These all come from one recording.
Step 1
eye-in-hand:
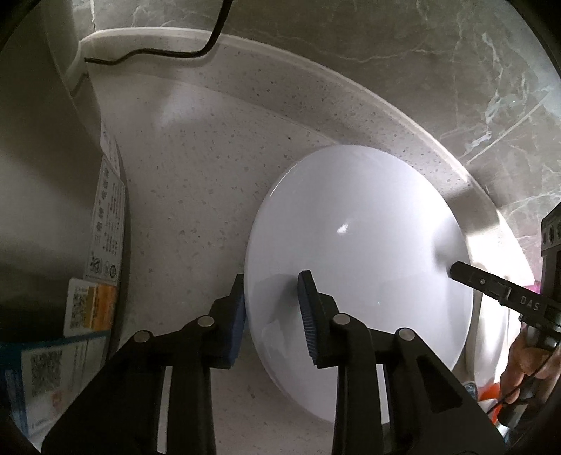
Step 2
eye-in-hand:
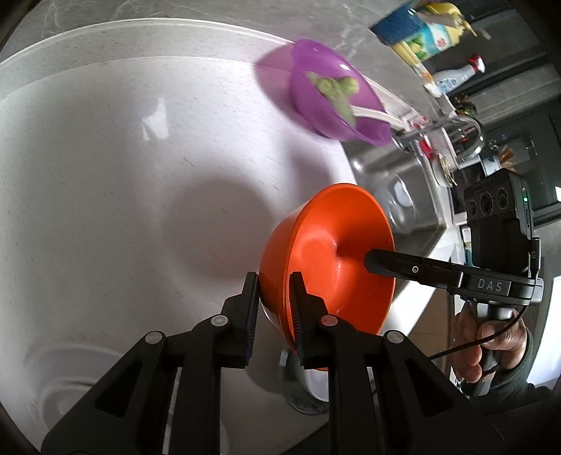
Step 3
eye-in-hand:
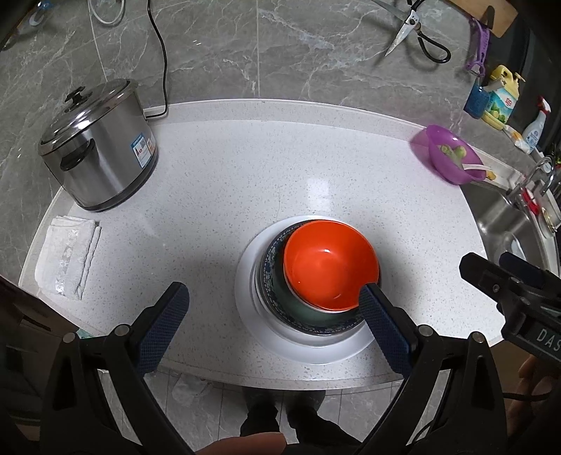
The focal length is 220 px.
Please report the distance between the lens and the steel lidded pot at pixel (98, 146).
0.273 meters
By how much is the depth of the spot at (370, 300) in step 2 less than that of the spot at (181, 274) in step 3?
0.116 meters
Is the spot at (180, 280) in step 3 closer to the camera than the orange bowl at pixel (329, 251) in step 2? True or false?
false
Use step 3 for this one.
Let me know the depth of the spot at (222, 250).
0.312 meters
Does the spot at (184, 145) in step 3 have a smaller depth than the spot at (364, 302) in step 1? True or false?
false
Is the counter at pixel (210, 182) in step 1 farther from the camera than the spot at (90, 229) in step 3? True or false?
false
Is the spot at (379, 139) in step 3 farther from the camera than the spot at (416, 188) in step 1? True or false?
true
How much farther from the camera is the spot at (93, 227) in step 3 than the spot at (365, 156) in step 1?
0.144 meters
